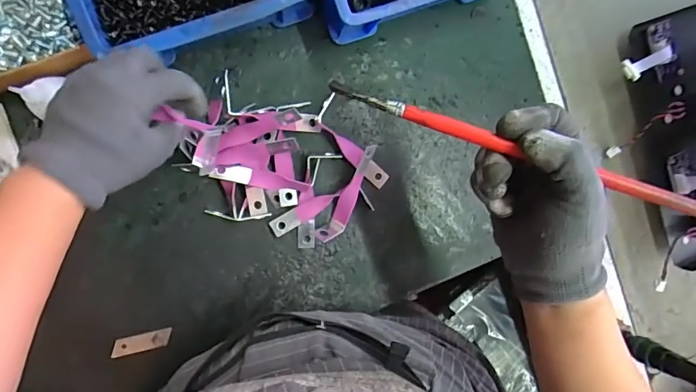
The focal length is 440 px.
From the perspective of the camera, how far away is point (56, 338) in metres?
0.44

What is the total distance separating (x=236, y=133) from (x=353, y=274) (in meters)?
0.20

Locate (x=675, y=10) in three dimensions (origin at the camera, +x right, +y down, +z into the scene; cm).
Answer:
(36.5, -20.6, 48.5)

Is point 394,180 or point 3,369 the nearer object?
point 3,369

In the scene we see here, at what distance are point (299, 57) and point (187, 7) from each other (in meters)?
0.12

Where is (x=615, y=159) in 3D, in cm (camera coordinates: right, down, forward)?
(32.7, -4.5, 53.1)

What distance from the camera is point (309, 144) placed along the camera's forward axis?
0.47 meters

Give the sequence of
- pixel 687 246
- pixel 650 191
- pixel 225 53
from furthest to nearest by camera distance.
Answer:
pixel 687 246, pixel 225 53, pixel 650 191

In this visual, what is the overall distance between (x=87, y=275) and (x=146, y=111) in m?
0.22

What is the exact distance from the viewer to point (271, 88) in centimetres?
45.6

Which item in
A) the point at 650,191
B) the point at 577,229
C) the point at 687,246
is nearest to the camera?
the point at 577,229

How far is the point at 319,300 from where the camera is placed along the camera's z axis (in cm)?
49.1

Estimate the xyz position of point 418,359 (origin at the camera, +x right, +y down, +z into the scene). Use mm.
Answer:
(63, 147, 393)

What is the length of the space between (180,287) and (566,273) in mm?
375

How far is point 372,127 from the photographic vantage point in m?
0.48

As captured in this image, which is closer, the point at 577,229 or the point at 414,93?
the point at 577,229

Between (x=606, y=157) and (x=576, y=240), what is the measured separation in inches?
12.93

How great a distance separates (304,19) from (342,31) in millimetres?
41

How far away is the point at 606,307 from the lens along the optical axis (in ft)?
0.92

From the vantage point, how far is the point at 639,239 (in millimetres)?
547

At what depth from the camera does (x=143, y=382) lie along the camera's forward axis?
1.529ft

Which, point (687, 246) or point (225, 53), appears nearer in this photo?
point (225, 53)

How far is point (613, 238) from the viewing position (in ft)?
1.82
